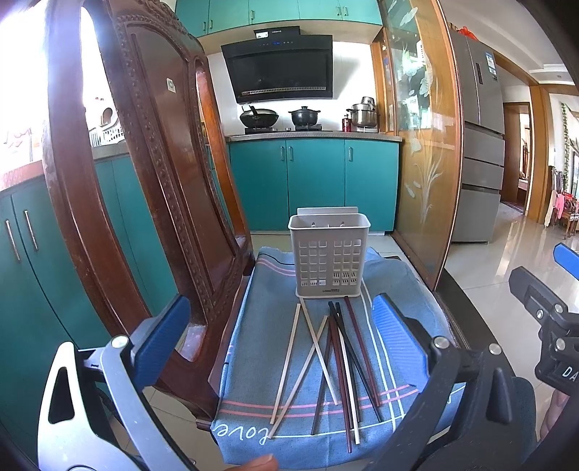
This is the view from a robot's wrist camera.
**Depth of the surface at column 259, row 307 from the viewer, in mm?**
396mm.

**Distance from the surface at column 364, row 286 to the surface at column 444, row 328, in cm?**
19.7cm.

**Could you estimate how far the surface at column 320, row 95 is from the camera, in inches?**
65.8in.

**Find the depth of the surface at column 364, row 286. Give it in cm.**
44.0cm.

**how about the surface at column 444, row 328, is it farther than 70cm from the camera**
No.

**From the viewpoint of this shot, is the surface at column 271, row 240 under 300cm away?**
Yes.

